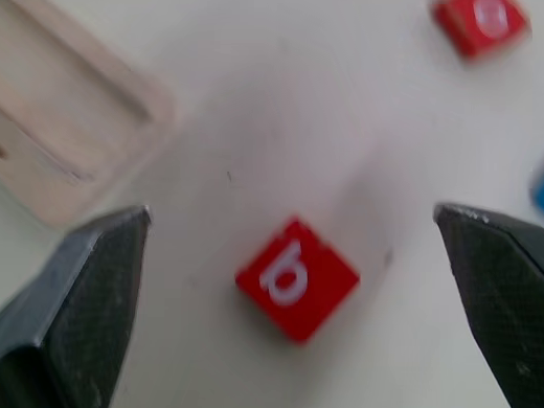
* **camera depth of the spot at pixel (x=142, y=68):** 153 mm
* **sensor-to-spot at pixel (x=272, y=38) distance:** 166 mm
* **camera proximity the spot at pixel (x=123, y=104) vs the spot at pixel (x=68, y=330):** the spot at pixel (x=68, y=330)
